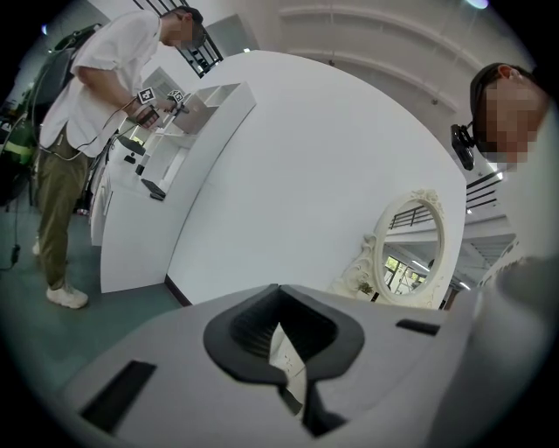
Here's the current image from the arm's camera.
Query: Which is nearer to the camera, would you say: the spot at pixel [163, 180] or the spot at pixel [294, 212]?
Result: The spot at pixel [294, 212].
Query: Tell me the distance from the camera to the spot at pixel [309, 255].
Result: 0.707 m.
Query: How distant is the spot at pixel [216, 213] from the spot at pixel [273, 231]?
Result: 0.455 m.
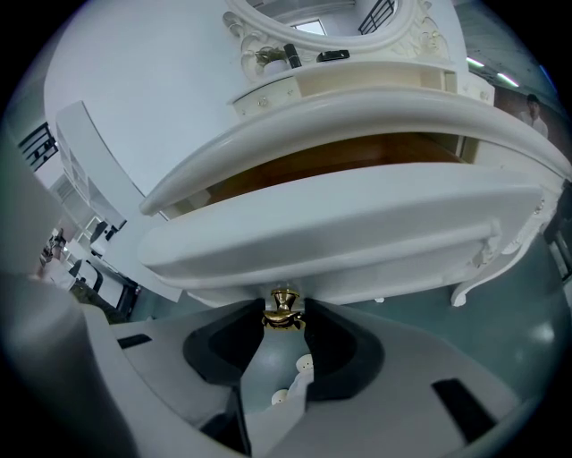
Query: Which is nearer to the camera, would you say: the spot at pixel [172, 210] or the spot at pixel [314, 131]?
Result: The spot at pixel [314, 131].
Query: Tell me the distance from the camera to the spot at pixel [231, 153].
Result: 0.087 m.
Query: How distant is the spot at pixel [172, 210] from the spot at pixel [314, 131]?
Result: 0.244 m.
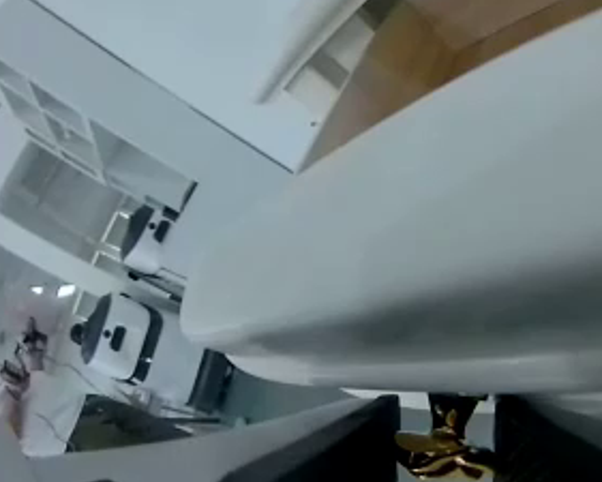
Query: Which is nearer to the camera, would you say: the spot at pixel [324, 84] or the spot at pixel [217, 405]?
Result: The spot at pixel [324, 84].
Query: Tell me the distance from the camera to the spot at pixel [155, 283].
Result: 2.620 m.
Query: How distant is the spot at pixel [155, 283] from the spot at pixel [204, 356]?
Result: 0.665 m.
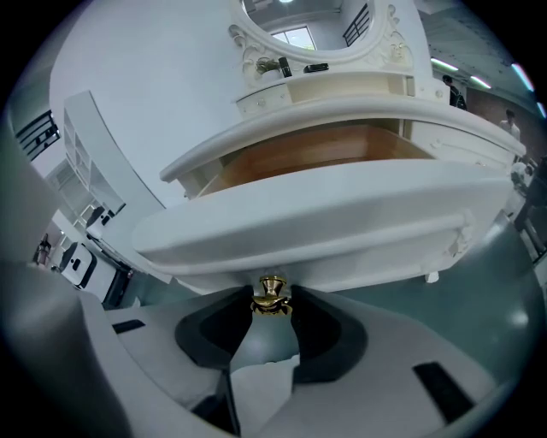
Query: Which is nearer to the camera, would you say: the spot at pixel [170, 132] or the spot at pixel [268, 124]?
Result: The spot at pixel [268, 124].
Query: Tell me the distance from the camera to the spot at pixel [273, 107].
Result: 0.321 m.
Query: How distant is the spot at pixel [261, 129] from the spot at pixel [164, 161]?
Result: 0.934 m.
